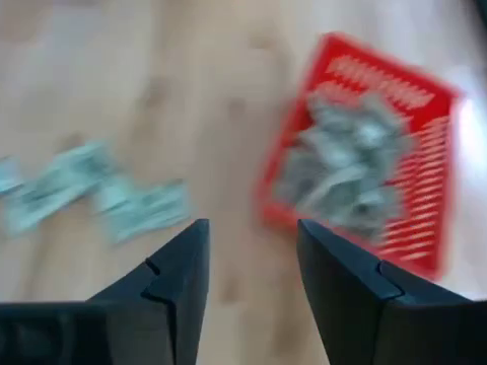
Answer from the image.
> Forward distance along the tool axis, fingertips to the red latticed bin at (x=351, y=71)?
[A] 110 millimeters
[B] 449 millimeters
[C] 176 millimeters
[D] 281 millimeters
[C]
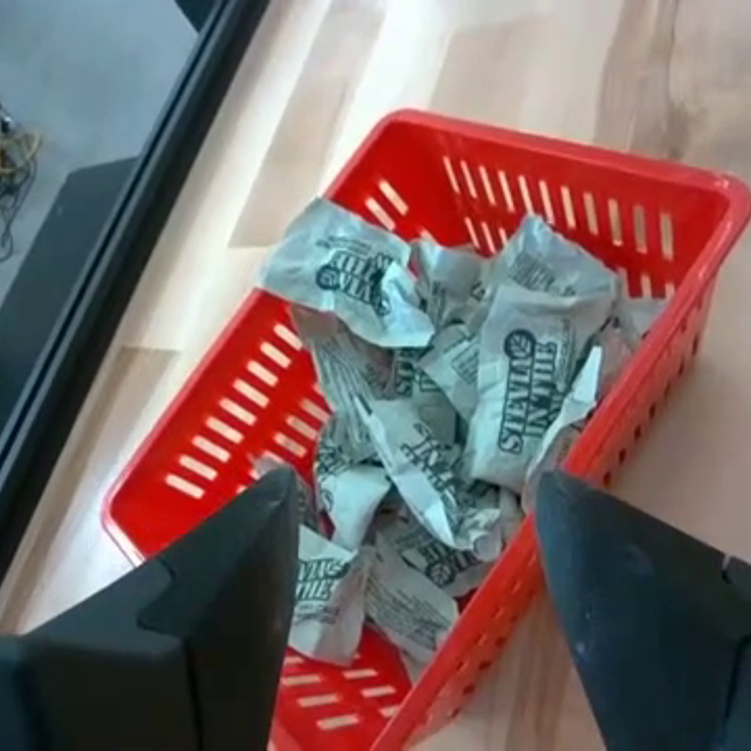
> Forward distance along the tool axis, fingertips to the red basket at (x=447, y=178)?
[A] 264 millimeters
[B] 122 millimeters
[B]
